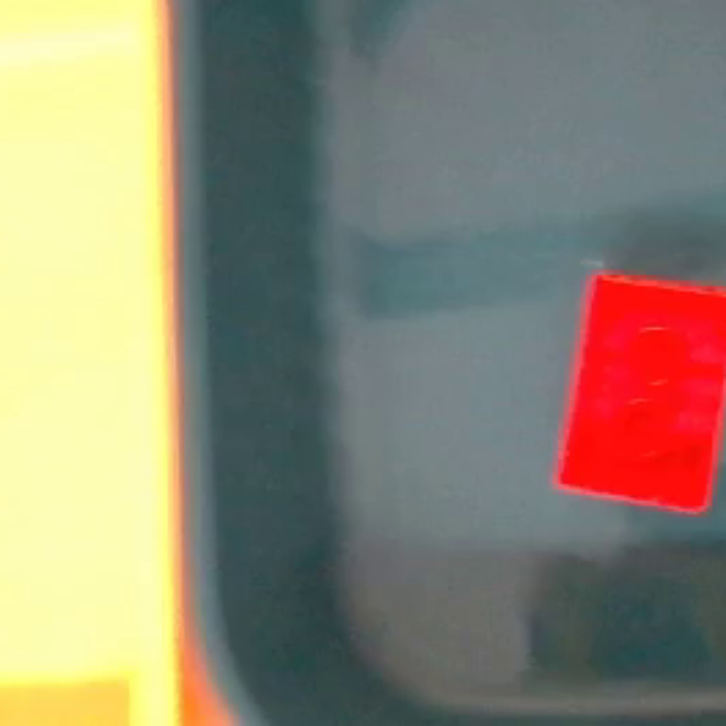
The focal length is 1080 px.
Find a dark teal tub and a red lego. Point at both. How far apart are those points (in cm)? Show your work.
Dark teal tub: at (232, 298), depth ~ 23.1 cm
Red lego: at (653, 389), depth ~ 23.3 cm
Gap in the image plane ~ 9.3 cm
Depth gap = 23.3 - 23.1 = 0.2 cm
Distance = sqrt(gap in the image plane**2 + depth gap**2) = sqrt(9.3**2 + 0.2**2) = 9.3 cm
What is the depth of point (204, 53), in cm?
22.9
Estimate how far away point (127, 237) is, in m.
0.294
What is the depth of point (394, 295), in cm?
27.3
